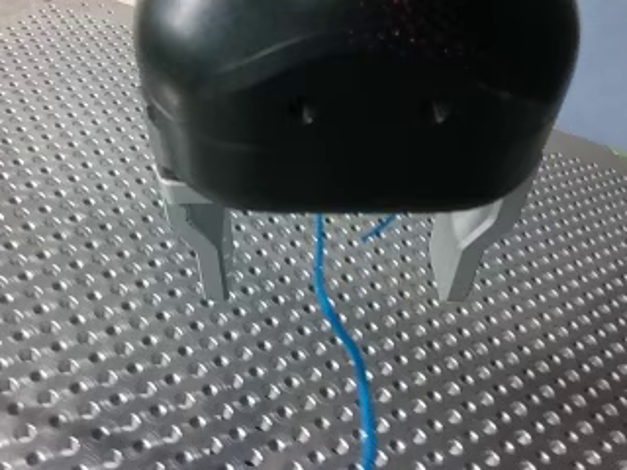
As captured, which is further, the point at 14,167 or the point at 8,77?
the point at 8,77

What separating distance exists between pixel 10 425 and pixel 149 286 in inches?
4.36

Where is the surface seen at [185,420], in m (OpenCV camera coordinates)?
(-0.062, 0.090, 0.286)

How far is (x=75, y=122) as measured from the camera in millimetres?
468

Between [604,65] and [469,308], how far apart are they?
0.455 m

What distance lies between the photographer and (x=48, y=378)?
284mm

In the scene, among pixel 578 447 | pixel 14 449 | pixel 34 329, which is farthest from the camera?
pixel 578 447

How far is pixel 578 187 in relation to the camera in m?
0.593

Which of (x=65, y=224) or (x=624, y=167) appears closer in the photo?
(x=65, y=224)

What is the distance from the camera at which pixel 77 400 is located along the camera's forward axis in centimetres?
27.9

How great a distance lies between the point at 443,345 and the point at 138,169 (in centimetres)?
25.1

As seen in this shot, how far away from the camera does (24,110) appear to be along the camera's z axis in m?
0.466

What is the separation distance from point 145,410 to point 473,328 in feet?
0.706

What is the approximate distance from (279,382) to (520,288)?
210 mm

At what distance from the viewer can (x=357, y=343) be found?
0.353 m

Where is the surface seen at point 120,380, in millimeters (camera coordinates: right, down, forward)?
(-97, 73, 293)

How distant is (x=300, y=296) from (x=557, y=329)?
0.181 m

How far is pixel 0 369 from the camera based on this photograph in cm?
28.3

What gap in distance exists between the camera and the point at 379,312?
1.249 feet

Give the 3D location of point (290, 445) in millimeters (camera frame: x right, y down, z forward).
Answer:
(-11, 103, 289)

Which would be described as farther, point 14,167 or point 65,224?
point 14,167

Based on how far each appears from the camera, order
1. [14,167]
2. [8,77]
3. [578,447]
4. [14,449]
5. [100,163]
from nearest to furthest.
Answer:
[14,449] < [578,447] < [14,167] < [100,163] < [8,77]

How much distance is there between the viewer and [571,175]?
0.610 m
